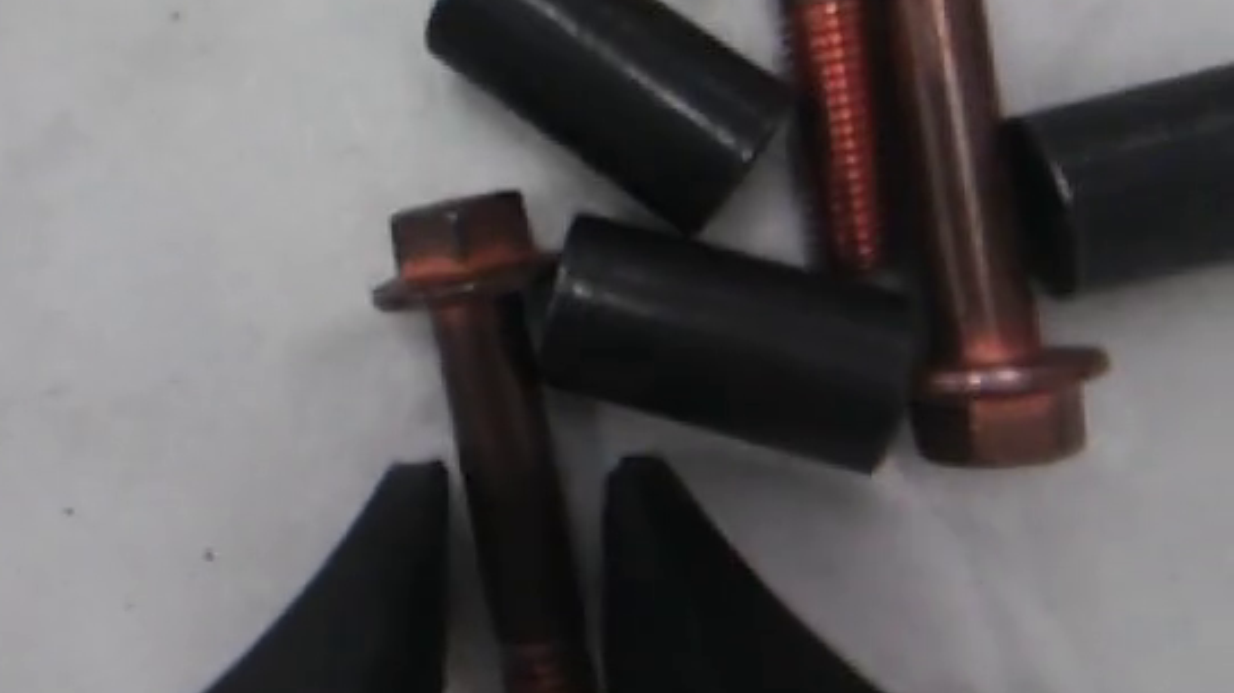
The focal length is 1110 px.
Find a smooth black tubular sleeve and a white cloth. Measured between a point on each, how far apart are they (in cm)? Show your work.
Smooth black tubular sleeve: pixel (725, 338), depth ~ 10.9 cm
White cloth: pixel (80, 50), depth ~ 12.9 cm
Difference across the image ~ 7.7 cm
Depth difference = 12.9 - 10.9 = 2.0 cm
Distance = sqrt(difference across the image**2 + depth difference**2) = sqrt(7.7**2 + 2.0**2) = 8.0 cm
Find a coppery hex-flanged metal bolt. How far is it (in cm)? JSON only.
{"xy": [492, 435], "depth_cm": 11.3}
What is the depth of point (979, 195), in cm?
10.8
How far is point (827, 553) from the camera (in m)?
0.126
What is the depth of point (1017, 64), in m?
0.120
